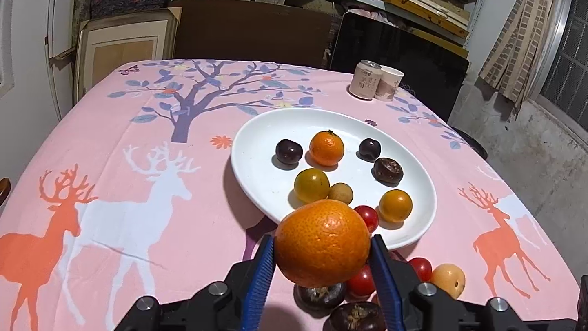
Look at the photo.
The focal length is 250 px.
The white plate or the dark fruit near (360, 324), which one's closer? The dark fruit.
How wide must the gripper open to fit around the can near (367, 75) in cm? 6 cm.
Tell me how wide the orange near (321, 245) is. Report lengths in cm. 4 cm.
What's the distance from my viewpoint to the can near (367, 75) in cm? 55 cm.
Where along the depth axis is the orange near (321, 245), counting from the camera in cm? 10 cm.
